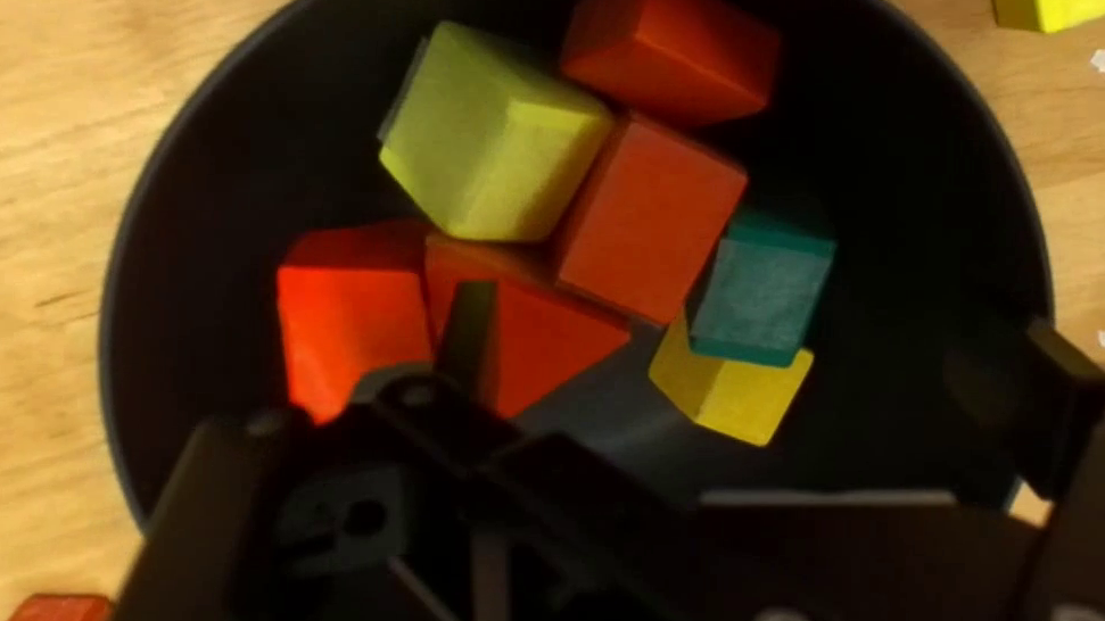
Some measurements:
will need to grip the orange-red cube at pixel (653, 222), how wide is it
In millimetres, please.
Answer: About 29 millimetres across.
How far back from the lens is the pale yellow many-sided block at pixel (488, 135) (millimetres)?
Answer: 154 millimetres.
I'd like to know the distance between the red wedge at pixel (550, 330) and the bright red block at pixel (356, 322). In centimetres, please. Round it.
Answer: Approximately 4 centimetres.
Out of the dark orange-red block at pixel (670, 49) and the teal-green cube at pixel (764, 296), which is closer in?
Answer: The dark orange-red block is closer.
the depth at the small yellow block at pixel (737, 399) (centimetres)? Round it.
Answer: Around 20 centimetres.
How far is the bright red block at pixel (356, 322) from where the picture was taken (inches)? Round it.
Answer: 6 inches, roughly.
